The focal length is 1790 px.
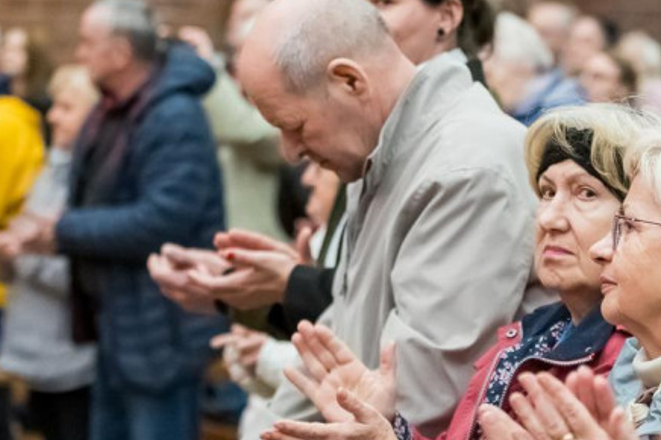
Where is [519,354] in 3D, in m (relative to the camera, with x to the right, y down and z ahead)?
(0.31, 0.22, 2.90)

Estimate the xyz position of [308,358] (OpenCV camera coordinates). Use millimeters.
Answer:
(-36, 229, 2967)

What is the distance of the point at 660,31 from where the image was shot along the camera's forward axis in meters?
13.2

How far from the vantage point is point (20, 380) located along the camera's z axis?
6351mm

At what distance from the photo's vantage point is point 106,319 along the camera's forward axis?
5.84 meters

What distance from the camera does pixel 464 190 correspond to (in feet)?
10.7

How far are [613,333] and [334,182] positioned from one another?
1967mm

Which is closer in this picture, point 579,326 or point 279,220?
point 579,326

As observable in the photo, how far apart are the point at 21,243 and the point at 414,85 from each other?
2749mm

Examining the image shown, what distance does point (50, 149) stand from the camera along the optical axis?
702 centimetres

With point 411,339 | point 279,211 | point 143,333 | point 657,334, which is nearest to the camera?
point 657,334

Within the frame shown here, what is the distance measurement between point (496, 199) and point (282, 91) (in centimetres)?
45

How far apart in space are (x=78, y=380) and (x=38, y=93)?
2.05 metres

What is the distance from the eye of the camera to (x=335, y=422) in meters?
2.87

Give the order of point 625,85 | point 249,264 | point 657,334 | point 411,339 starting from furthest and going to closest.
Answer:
point 625,85
point 249,264
point 411,339
point 657,334

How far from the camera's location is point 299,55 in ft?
11.0

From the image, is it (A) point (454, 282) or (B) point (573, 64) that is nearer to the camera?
(A) point (454, 282)

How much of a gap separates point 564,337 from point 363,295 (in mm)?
641

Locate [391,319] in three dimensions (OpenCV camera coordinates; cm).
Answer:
(11, 18, 325)

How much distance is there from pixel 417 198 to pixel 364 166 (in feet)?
0.69

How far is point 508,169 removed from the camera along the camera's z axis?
10.8 feet

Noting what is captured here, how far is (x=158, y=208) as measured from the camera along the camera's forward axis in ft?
18.9
